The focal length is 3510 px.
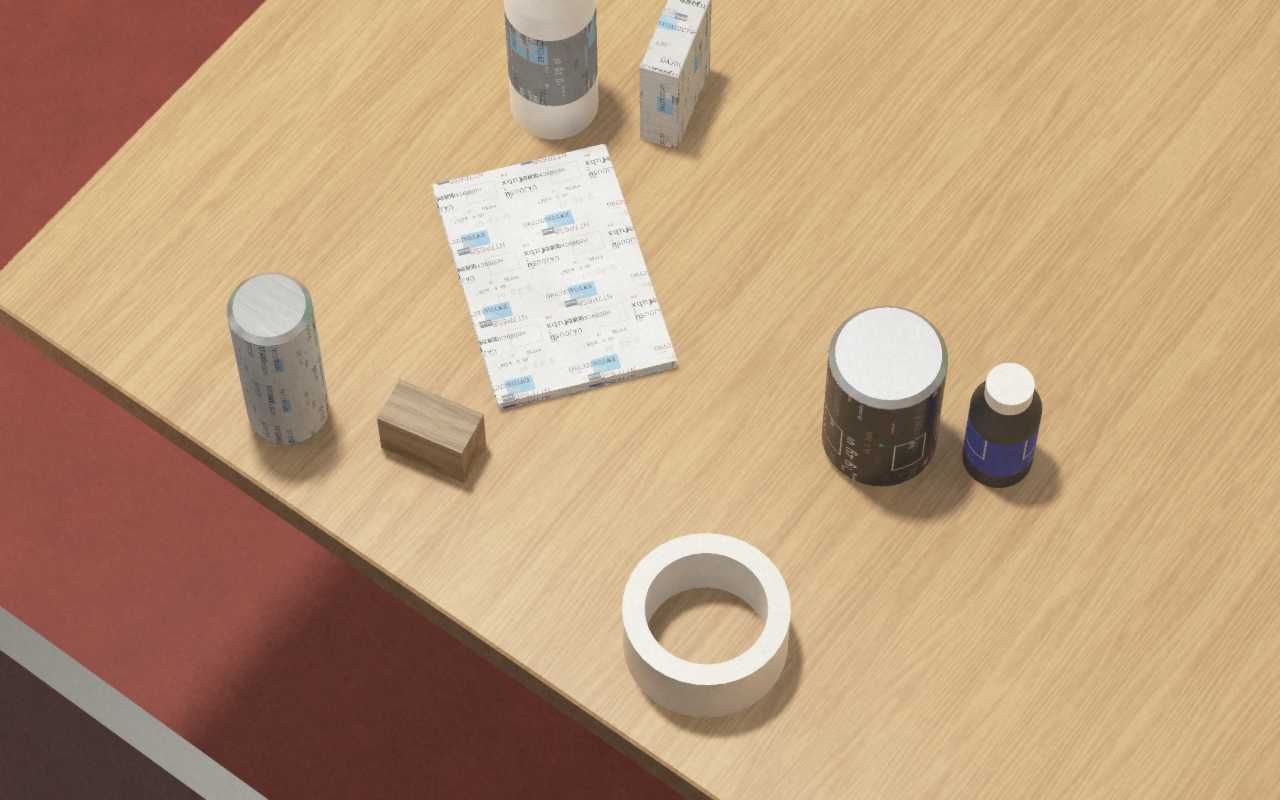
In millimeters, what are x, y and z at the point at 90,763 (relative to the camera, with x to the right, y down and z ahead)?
(-313, 207, 2004)

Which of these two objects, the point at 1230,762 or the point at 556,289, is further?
the point at 556,289

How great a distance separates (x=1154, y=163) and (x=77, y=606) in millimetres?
1081

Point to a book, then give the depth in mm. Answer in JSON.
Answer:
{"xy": [553, 277], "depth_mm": 2313}

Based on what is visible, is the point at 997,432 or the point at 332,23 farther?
the point at 332,23

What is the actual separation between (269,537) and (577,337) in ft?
2.588

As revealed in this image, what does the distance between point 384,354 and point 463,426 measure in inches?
4.02

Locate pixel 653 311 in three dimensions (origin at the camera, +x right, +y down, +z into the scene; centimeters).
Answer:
(0.9, -5.8, 230.0)

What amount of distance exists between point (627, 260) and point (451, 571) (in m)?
0.250

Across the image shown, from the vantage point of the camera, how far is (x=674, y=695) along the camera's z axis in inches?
84.61

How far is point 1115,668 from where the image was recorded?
2.183m

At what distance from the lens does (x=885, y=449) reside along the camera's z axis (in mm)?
2198

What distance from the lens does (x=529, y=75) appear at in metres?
2.318

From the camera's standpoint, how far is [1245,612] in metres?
2.202

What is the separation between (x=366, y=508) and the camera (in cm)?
224.0

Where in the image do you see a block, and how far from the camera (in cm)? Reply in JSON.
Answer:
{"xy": [431, 431], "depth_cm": 222.2}

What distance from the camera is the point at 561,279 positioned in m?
2.312

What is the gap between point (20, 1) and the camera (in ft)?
10.793

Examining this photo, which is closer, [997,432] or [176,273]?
[997,432]
